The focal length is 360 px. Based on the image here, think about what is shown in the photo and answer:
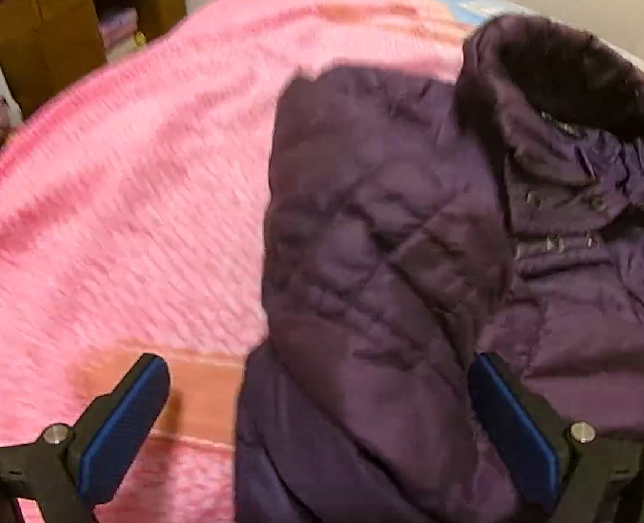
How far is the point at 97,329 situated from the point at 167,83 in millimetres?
203

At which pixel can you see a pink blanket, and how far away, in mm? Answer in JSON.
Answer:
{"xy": [104, 219], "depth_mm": 154}

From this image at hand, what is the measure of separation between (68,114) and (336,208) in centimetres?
25.9

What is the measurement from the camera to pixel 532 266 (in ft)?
0.425

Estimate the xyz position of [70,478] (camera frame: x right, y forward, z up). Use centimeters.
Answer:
(-5.0, 5.0, -4.4)

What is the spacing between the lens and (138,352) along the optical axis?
0.121 m

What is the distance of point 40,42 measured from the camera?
0.750m

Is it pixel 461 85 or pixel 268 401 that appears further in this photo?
pixel 461 85

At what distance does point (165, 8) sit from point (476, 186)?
1.921 metres

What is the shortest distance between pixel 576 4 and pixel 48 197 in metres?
2.251

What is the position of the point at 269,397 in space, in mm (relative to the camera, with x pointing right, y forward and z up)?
(-15, 96, -38)

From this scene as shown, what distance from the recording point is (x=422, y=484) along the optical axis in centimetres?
7.2

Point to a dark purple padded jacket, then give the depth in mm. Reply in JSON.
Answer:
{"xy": [532, 277], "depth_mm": 131}

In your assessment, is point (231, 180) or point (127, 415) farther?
point (231, 180)

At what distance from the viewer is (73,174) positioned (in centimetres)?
16.9

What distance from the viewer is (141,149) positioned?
18.4 cm

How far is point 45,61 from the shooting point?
0.815 meters

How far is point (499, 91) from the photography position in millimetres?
154

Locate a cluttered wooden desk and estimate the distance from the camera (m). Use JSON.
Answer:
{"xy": [74, 13], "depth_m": 0.829}
